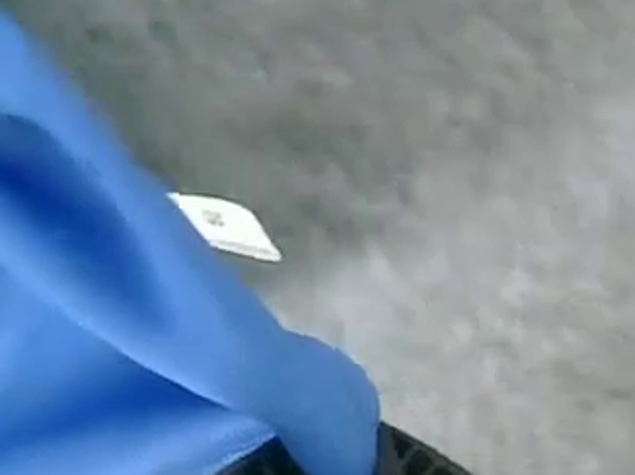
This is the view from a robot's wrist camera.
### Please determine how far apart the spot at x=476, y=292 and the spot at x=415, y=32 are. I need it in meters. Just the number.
0.075

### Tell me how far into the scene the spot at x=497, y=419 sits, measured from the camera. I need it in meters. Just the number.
0.254

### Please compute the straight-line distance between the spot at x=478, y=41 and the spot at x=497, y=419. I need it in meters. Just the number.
0.109

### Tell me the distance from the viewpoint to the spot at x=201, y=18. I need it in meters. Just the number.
0.250

